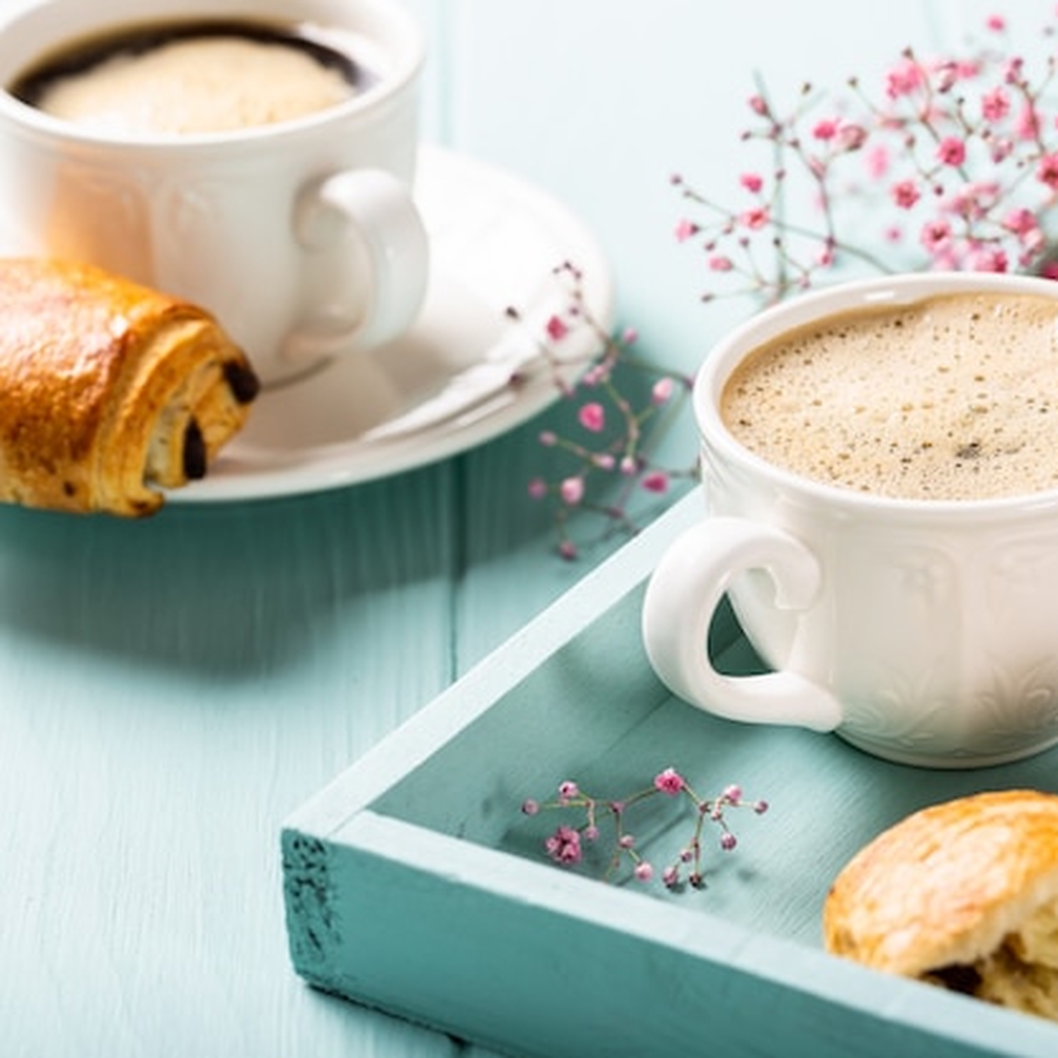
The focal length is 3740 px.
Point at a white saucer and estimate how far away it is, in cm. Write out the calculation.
Location: (437, 351)
Endpoints: (168, 498), (574, 219)
Size in pixels = √((574 - 168)² + (498 - 219)²) = 493 px
Actual size ≈ 11.6 cm
Depth = focal length · actual size / size in pixels = 3740 · 11.6 / 493 = 88.0 cm
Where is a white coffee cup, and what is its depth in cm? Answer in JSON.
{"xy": [927, 574], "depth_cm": 68.5}
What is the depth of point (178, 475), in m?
0.810
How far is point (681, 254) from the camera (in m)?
0.960
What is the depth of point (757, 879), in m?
0.701
